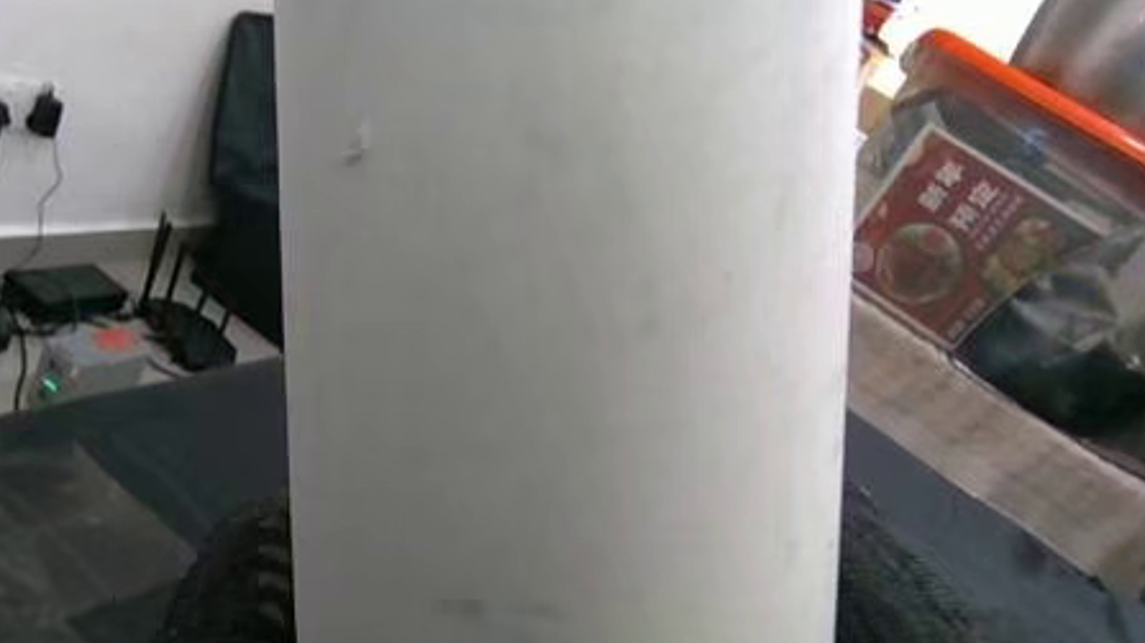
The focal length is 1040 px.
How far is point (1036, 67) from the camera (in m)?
1.19
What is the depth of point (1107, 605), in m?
0.68
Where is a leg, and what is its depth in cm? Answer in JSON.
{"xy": [557, 454], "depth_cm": 5.5}
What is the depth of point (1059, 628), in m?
0.60
